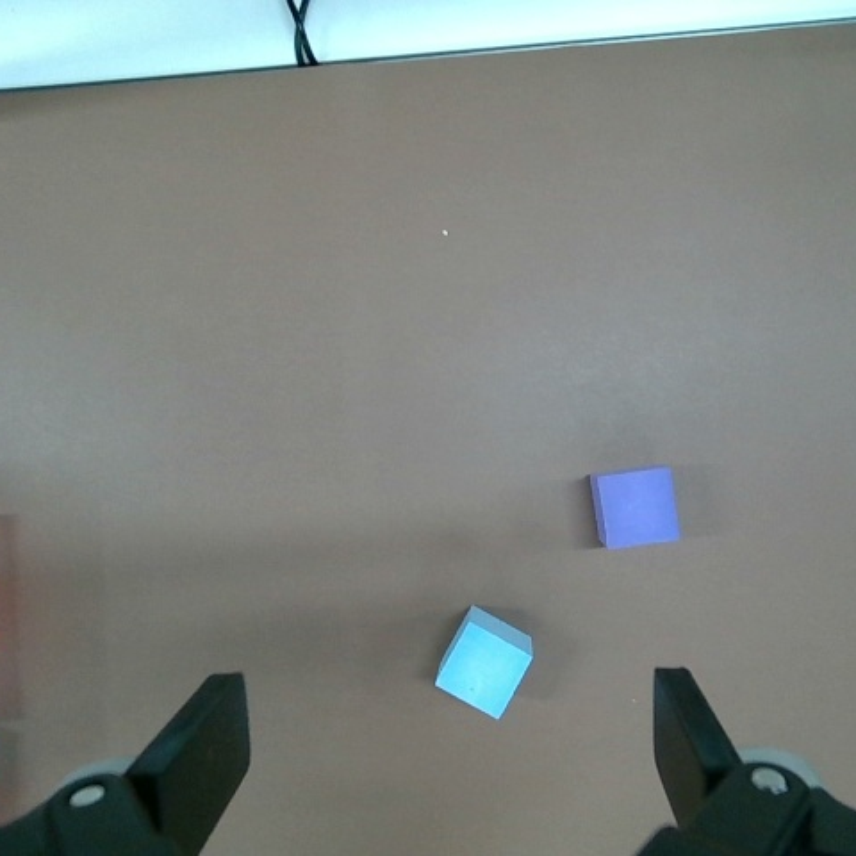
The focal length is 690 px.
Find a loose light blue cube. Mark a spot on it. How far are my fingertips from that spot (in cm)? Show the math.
Where the fingertips would meet: pixel (451, 682), depth ≈ 16.4 cm
Loose light blue cube: pixel (484, 660), depth ≈ 55.9 cm
Ahead = object depth - fingertip depth = 55.9 - 16.4 = 39.5 cm
Right of the fingertips ≈ 0.1 cm
Down from the fingertips ≈ 12.7 cm
Distance = sqrt(ahead^2 + right^2 + down^2) = sqrt(39.5^2 + 0.1^2 + 12.7^2) = 41.5 cm
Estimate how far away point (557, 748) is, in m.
0.615
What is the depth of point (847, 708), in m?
0.610
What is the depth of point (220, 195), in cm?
62.6
